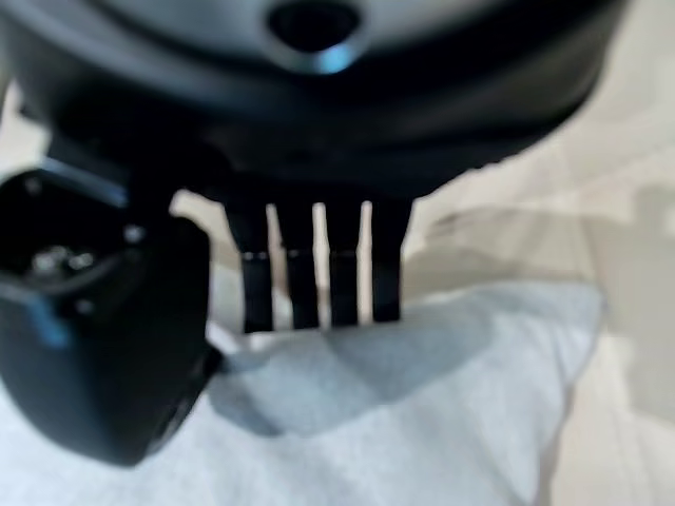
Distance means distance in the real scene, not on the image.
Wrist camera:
Question: Checking: how far is point (306, 338) from point (399, 403)? Roughly is fine.
Answer: 4 cm

Question: how much further is point (287, 345) than point (392, 119) from the cam
Roughly is fine.
Answer: 8 cm

Question: I'm trying to figure out if point (425, 341) or point (554, 92) is closer to the camera. Which?
Answer: Point (554, 92)

Question: Taking depth into account, what's the distance between point (425, 341) and point (554, 92)? Roughly is fine.
Answer: 9 cm

Question: Would you say point (399, 403) sits under 18 cm away from the camera? Reply YES or NO.
Answer: YES

Question: I'd like to know the distance between point (513, 97) and point (392, 119). Roughly is fine.
Answer: 2 cm

Question: depth of point (513, 97)
Roughly is fine.
Answer: 5 cm

Question: Depth reading at point (306, 338)? Roughly is fine.
Answer: 12 cm

